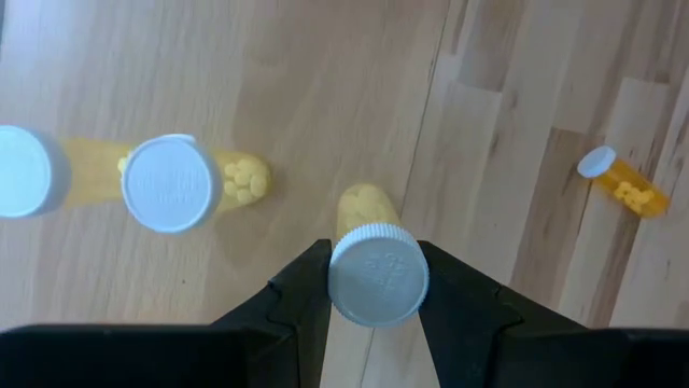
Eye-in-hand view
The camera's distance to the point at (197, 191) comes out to 9.4 cm.
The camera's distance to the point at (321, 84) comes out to 14.7 cm.
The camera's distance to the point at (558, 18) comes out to 27.3 cm.
